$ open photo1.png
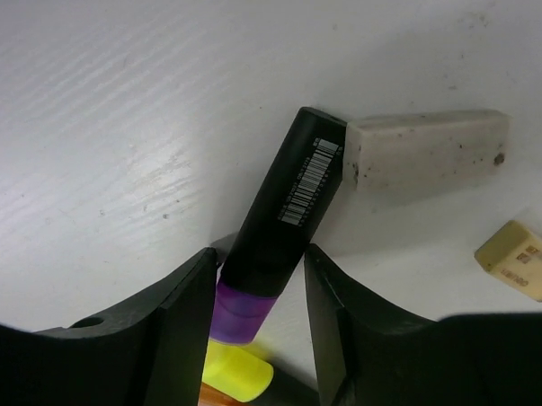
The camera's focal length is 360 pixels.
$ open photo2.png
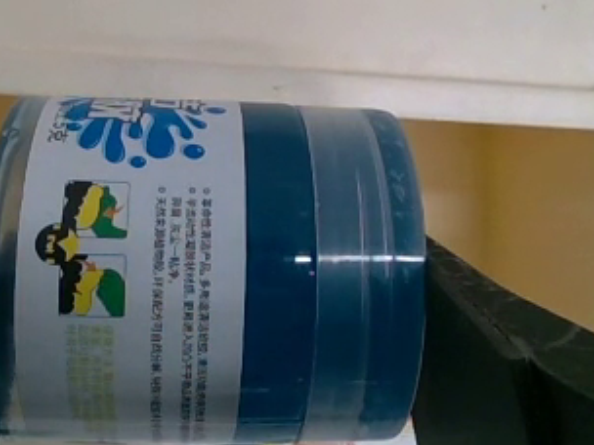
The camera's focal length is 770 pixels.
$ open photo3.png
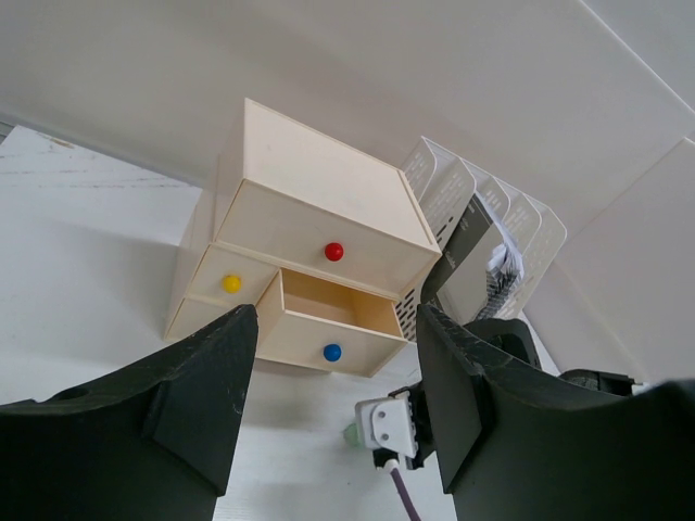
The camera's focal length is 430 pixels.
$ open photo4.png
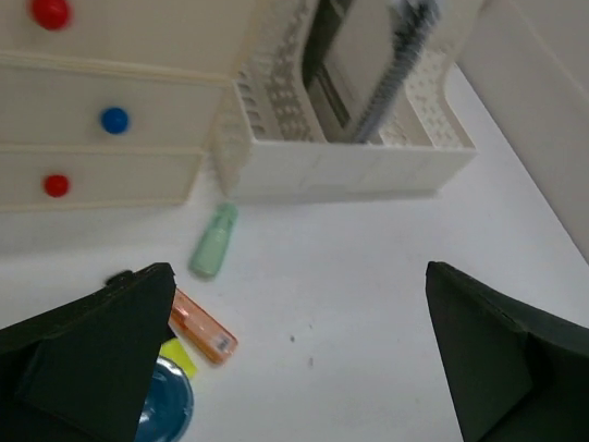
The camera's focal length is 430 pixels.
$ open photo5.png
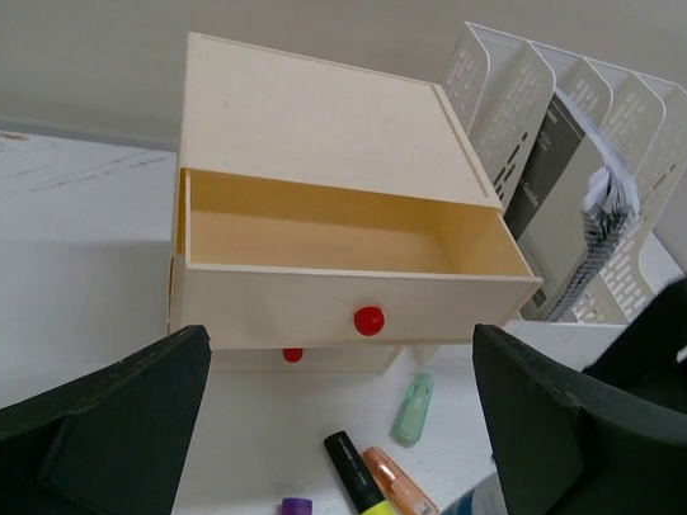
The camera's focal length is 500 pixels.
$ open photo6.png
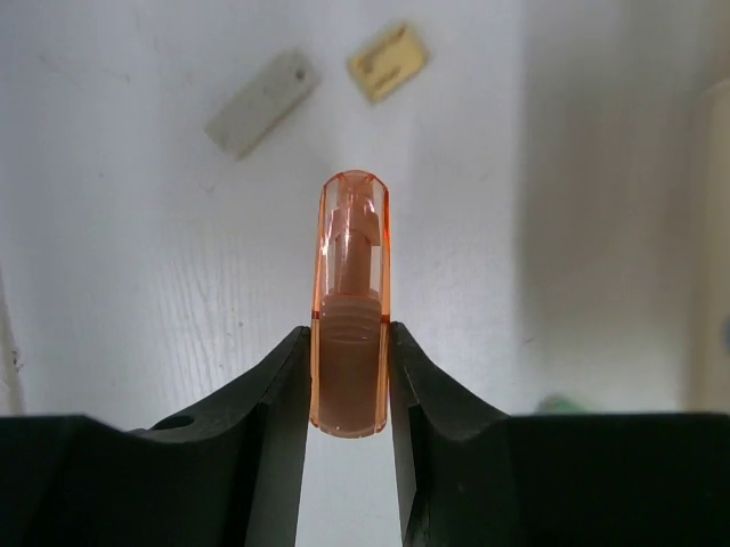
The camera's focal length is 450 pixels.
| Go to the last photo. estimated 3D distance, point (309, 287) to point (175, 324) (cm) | 7.2 |
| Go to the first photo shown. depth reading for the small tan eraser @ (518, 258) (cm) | 13.6 |
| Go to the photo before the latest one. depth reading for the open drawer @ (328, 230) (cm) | 39.1 |
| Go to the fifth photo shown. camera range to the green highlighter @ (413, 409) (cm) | 49.8 |
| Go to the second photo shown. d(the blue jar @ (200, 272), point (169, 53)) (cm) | 6.9 |
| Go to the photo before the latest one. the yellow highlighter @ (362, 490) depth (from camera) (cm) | 42.1 |
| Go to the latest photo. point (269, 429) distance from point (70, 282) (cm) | 20.4 |
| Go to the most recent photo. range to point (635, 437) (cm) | 3.2 |
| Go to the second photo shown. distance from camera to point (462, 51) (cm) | 18.2 |
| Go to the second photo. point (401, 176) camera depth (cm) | 12.8 |
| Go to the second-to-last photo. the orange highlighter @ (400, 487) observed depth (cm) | 43.4 |
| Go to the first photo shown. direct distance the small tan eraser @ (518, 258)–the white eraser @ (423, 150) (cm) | 6.4 |
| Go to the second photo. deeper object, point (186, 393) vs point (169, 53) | point (169, 53) |
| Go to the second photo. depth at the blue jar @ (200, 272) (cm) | 11.4 |
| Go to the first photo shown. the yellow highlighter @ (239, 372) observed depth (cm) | 16.6 |
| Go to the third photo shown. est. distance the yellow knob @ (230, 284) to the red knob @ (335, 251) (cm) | 11.2 |
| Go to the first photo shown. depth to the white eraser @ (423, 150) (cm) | 11.6 |
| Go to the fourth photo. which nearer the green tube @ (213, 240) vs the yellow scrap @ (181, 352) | yellow scrap |
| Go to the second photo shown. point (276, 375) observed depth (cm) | 11.9 |
